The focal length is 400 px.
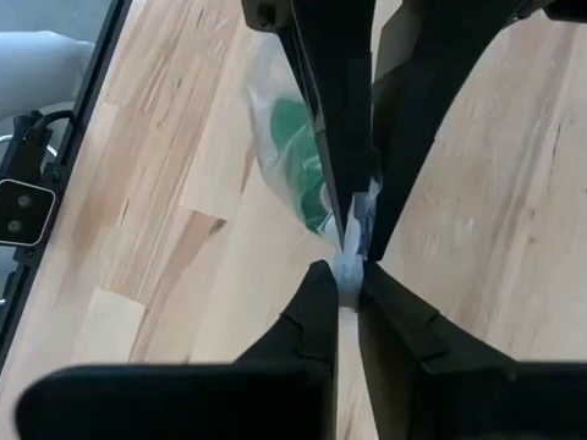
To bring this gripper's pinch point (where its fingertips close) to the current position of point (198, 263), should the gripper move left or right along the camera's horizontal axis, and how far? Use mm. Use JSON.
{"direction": "left", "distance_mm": 77}

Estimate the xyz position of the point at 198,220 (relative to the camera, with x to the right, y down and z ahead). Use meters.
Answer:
(-0.065, 0.000, 0.272)

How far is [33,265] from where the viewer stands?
0.300 metres

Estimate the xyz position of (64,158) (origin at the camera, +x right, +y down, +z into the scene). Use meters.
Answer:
(-0.176, -0.047, 0.306)

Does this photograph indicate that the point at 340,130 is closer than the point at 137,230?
Yes

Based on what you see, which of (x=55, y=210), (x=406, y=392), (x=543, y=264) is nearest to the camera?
(x=406, y=392)

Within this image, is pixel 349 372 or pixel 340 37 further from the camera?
pixel 349 372

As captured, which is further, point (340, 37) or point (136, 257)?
point (136, 257)

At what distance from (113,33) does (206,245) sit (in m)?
0.185

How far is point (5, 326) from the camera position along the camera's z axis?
302 millimetres

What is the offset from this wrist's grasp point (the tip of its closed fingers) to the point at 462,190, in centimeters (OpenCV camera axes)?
(8.8, -3.6, 12.4)

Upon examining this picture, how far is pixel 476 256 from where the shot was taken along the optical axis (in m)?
0.227

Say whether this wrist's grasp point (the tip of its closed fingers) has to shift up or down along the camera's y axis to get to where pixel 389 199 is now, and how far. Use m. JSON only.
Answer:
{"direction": "up", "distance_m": 0.023}

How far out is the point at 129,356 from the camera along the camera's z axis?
10.76 inches

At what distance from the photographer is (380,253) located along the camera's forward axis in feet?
0.347

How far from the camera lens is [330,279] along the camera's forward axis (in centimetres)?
9.3

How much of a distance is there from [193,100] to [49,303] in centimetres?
18.3

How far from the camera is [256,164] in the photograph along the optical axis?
0.267m

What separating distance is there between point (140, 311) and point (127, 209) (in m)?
0.072

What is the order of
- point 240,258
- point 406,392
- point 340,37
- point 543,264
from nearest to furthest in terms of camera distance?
point 406,392 → point 340,37 → point 543,264 → point 240,258

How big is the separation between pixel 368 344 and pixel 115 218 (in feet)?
0.821

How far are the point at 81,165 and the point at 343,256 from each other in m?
0.269

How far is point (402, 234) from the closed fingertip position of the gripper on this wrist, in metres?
0.141

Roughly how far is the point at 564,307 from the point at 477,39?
189 millimetres

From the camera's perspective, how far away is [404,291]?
0.085 metres

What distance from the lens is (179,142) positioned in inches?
11.14

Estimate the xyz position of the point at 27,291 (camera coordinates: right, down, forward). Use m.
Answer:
(-0.200, 0.054, 0.301)
